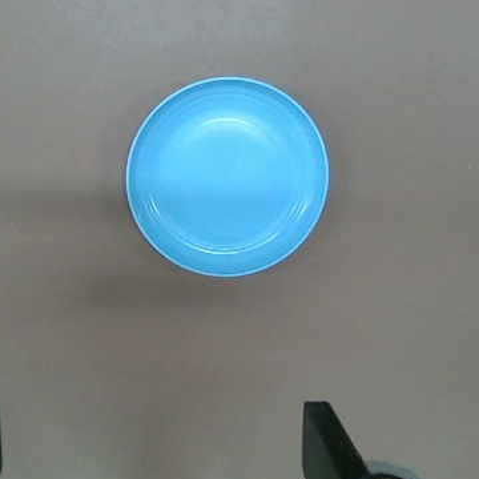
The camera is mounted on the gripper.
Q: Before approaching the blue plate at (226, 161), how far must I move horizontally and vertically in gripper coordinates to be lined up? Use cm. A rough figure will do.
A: right: 5 / up: 9
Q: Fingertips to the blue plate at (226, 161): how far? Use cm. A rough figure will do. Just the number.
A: 37
